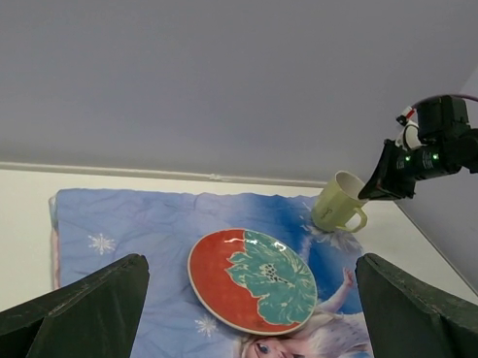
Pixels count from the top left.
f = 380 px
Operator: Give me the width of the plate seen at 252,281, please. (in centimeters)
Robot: 21.1
